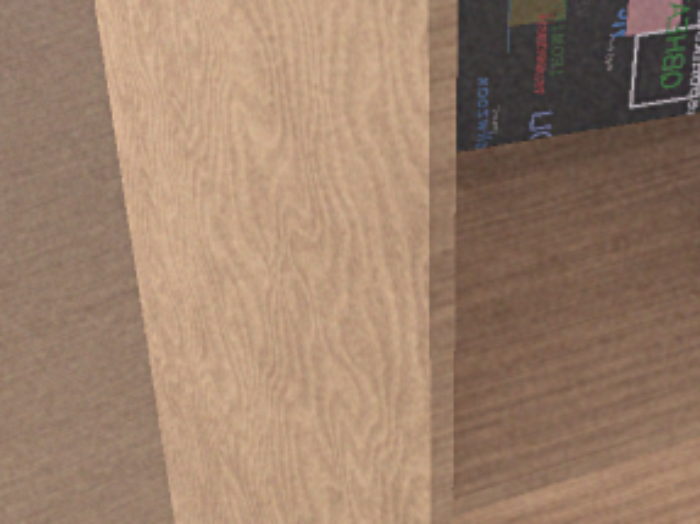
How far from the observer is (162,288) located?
1.830ft

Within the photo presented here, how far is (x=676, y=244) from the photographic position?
0.400 meters

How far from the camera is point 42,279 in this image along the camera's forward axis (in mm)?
2689

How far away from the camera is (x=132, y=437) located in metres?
2.310

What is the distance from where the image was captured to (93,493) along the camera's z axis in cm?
220.5
